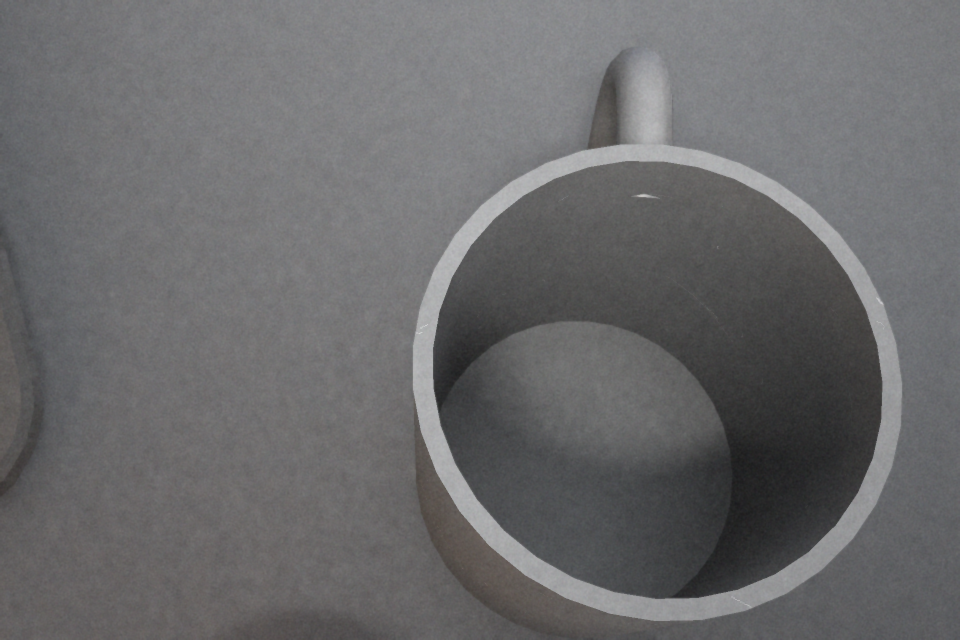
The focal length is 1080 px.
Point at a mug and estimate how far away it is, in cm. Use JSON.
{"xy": [647, 384], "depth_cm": 24.8}
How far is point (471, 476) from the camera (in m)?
0.240
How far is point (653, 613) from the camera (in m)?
0.151
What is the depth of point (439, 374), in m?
0.205
